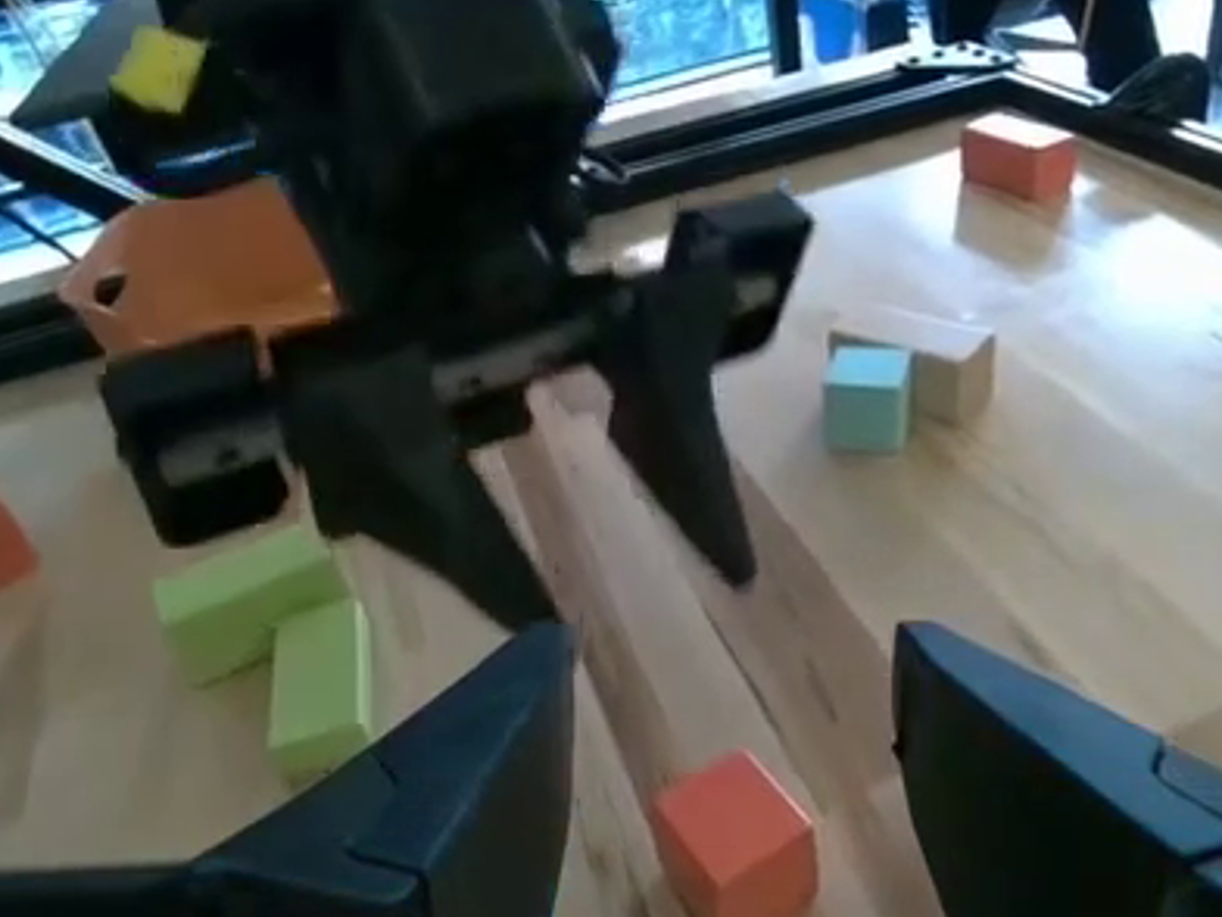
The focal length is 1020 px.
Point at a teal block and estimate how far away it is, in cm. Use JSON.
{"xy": [868, 378], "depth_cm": 38.5}
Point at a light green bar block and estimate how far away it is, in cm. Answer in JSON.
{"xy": [322, 690], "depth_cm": 31.8}
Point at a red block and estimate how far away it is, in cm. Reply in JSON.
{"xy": [737, 840], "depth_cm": 23.7}
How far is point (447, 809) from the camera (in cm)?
6.6
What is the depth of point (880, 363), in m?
0.390
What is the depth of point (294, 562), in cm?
34.7
